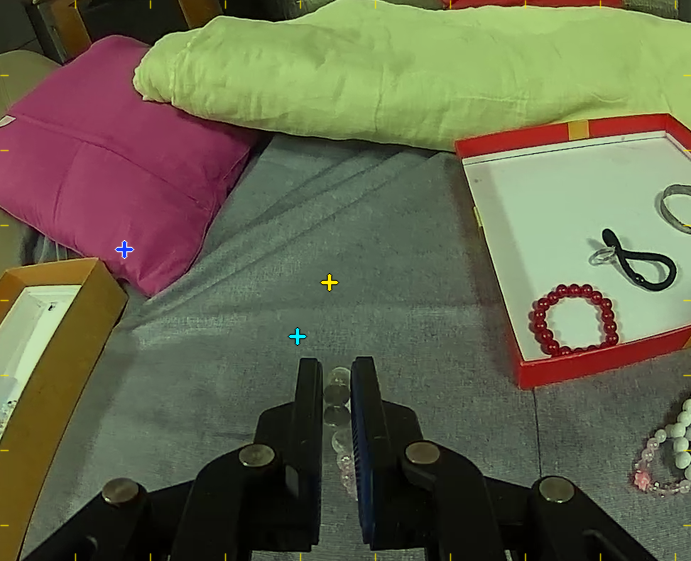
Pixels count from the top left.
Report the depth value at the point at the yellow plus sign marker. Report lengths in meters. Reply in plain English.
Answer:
Around 0.357 m.
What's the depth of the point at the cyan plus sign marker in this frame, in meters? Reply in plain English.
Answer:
I'd say 0.327 m.
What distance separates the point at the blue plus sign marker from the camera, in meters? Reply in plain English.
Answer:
Around 0.406 m.
